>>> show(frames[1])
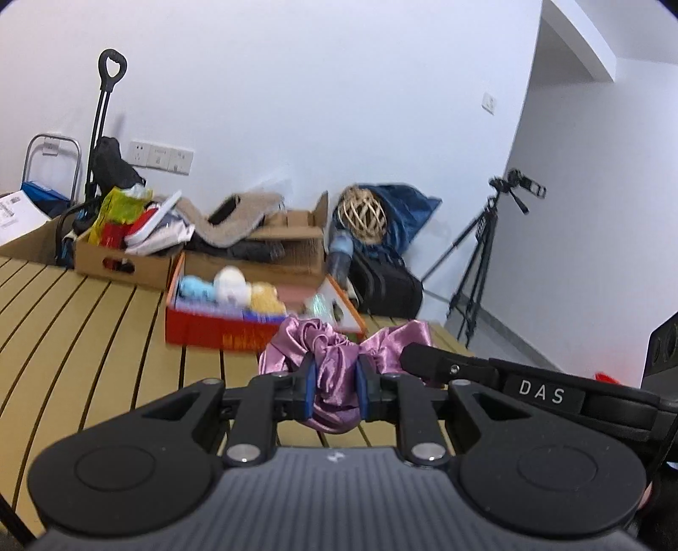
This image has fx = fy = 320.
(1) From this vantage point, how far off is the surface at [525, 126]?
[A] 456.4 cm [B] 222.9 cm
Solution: [B]
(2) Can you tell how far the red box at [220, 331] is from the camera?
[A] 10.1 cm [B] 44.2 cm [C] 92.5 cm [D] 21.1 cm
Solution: [B]
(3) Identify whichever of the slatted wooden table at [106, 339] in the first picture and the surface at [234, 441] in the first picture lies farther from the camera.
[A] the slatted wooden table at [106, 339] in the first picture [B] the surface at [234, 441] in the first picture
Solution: [A]
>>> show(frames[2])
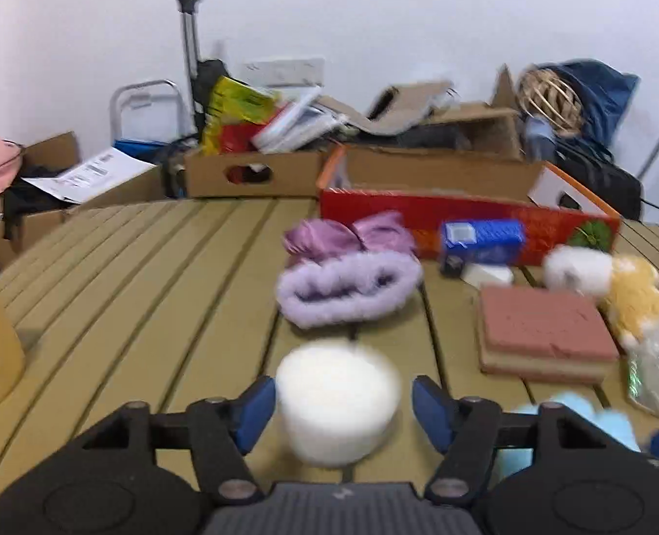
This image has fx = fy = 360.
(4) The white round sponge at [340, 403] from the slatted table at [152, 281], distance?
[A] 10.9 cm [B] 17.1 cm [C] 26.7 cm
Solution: [C]
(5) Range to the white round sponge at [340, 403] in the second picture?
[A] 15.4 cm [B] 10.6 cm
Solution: [A]
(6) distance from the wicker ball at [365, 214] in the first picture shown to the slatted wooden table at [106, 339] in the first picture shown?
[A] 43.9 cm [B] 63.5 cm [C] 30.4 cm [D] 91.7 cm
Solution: [D]
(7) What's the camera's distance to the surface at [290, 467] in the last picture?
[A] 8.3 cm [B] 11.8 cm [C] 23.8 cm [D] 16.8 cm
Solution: [D]
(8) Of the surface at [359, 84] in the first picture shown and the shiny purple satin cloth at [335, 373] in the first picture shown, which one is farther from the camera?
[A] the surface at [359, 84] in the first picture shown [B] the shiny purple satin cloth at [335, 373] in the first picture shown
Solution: [A]
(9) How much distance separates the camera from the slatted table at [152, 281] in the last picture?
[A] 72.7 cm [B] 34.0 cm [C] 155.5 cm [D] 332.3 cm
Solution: [B]
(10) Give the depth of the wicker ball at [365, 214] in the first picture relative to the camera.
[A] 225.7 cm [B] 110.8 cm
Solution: [B]
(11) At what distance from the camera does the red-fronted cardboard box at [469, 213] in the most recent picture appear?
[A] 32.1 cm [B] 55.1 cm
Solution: [A]
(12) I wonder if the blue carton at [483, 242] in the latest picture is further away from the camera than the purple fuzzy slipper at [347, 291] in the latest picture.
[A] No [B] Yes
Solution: [B]
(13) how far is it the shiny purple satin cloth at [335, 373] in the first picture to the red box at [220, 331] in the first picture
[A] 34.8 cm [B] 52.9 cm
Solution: [A]
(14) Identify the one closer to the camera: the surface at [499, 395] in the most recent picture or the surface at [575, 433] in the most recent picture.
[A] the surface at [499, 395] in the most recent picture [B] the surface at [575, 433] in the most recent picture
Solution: [B]
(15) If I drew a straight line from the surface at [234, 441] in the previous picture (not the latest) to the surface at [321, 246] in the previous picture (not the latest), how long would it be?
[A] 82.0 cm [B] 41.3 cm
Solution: [A]
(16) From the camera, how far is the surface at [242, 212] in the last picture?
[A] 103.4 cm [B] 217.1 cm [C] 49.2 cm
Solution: [C]
